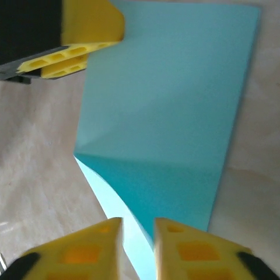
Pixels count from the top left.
Q1. What direction, left or right, puts the gripper in line with the sheet at pixel (173,105)?
A1. Right.

Q2. How much does the wrist need to advance for the fingertips to be even with the sheet at pixel (173,105)?
A2. 6.5 centimetres.

